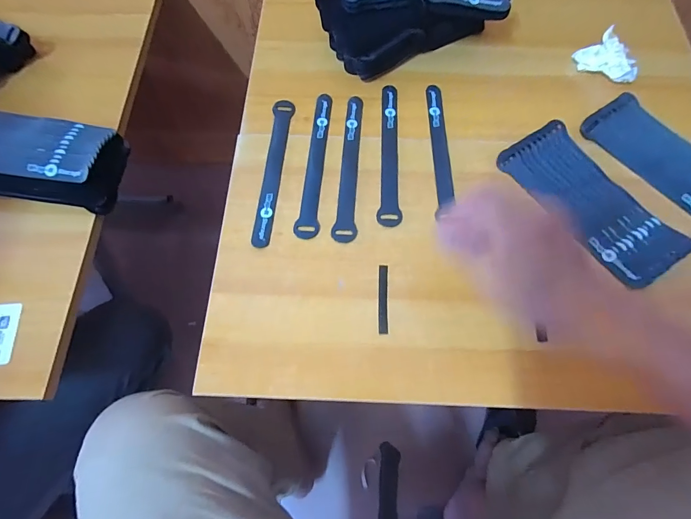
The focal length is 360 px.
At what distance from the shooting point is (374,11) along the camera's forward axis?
41.4cm

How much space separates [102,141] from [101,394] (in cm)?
30.8

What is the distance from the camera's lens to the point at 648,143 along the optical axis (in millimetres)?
426

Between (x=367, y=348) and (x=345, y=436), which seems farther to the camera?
(x=345, y=436)

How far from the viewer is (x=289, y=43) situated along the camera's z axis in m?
0.47

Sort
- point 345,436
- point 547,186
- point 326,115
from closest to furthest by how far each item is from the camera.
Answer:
point 547,186 → point 326,115 → point 345,436

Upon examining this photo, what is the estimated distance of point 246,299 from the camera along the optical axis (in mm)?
362

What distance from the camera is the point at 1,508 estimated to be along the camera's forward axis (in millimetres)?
389

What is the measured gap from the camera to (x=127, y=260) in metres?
0.90

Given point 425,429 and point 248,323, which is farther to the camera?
point 425,429

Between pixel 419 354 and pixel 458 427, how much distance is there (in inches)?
20.85

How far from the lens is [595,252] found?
14.95 inches

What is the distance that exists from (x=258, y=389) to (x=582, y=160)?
43.7 centimetres

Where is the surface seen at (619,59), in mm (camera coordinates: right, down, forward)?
(339, -247, 441)

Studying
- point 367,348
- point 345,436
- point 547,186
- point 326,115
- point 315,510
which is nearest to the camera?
point 367,348

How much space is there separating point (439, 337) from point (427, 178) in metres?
0.18

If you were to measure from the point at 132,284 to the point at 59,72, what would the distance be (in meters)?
0.55

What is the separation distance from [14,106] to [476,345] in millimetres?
664

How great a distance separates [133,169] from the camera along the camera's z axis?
88.1 cm

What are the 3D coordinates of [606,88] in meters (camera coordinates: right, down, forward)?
(0.339, -0.222, 0.462)

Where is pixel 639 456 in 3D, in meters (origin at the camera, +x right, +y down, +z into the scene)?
(0.300, 0.201, 0.363)

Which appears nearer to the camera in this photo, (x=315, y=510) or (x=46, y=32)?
(x=46, y=32)

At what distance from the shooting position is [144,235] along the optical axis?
3.090ft
